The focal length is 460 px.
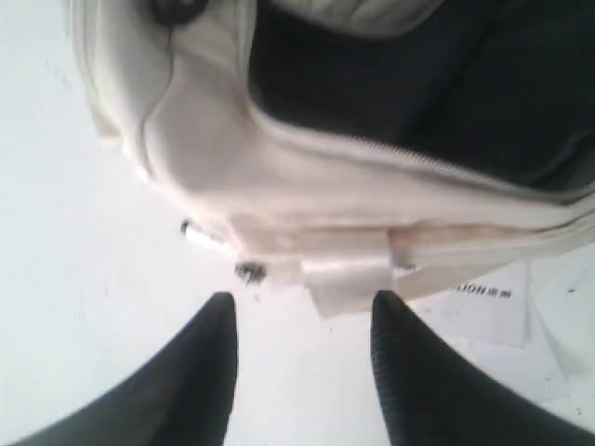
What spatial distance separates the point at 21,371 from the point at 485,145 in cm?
37.6

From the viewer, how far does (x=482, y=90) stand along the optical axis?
29.0 centimetres

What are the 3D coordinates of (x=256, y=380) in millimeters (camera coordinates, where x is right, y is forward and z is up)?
(-28, 319, -123)

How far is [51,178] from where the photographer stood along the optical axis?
396 millimetres

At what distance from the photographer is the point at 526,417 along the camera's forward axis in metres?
0.065

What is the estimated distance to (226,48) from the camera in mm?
252

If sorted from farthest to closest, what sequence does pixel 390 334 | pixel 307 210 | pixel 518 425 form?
pixel 307 210 > pixel 390 334 > pixel 518 425

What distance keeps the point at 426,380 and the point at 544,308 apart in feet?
0.842

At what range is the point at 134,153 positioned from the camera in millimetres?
213

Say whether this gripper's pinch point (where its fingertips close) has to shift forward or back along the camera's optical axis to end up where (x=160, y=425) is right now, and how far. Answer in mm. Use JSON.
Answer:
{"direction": "back", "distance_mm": 56}

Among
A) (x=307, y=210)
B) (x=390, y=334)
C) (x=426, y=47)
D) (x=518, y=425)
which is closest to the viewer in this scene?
(x=518, y=425)

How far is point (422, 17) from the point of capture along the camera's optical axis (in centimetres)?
30.1

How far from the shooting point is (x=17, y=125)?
0.419 m

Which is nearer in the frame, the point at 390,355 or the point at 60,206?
the point at 390,355

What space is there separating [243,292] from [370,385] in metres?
0.108

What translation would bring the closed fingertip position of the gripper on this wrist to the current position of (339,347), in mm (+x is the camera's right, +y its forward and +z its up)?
(28, 191, -66)

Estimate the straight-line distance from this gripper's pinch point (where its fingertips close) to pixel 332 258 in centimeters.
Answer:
10.0

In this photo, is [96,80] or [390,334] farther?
[96,80]

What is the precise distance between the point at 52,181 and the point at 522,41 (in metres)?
0.375

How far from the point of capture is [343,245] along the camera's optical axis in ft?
0.715

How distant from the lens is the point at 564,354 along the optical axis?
0.284 m

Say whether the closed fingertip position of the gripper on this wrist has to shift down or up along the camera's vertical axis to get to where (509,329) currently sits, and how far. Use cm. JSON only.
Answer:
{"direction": "down", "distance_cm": 4.8}

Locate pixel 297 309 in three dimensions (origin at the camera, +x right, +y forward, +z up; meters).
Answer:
(0.001, 0.322, -0.075)

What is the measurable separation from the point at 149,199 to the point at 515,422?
13.47 inches

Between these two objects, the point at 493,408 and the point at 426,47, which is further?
the point at 426,47

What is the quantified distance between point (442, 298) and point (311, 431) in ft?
0.402

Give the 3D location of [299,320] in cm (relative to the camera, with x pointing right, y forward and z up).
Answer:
(0.3, 32.0, -8.2)
